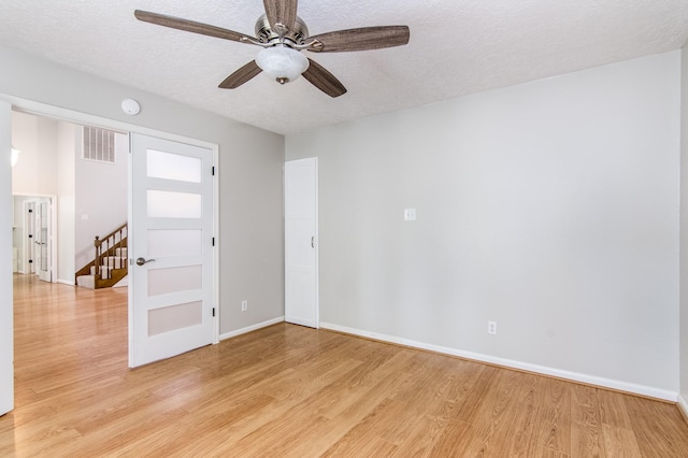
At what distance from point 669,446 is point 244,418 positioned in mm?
2586

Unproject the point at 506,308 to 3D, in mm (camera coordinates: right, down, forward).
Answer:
(1489, 723, 3008)

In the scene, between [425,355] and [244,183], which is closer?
[425,355]

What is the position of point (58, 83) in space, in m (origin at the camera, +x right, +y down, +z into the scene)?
(-2.23, -1.14, 2.57)

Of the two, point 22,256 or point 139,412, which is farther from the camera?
point 22,256

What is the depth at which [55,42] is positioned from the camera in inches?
89.2

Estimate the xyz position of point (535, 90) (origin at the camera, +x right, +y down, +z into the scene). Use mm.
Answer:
(1675, -1206, 2871)

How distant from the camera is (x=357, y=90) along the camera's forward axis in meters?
3.06

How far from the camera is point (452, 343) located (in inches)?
129

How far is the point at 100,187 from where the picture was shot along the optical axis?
7773 mm

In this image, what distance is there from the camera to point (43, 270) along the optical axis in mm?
8023

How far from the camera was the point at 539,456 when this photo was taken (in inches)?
73.0

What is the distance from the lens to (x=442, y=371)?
2945 millimetres

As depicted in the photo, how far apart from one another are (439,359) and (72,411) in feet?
9.75

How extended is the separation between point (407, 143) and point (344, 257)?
1525 mm

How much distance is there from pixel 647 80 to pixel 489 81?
43.3 inches

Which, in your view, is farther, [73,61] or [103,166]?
[103,166]

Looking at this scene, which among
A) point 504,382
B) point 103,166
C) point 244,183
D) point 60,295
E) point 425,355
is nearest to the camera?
point 504,382

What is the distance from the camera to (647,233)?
2.46 meters

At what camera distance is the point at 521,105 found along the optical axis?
9.63 feet

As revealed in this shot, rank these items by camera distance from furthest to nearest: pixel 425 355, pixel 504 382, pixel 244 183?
pixel 244 183, pixel 425 355, pixel 504 382

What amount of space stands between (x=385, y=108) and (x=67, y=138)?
792cm

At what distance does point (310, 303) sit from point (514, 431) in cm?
271
